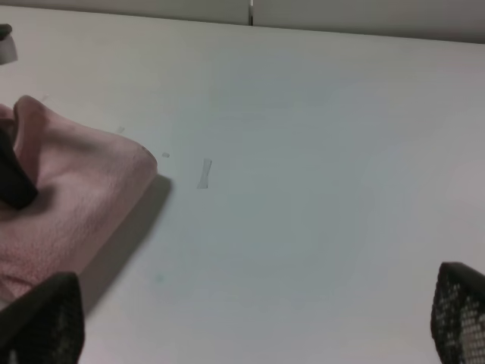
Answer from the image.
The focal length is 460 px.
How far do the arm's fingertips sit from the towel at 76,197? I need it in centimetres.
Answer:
31.4cm
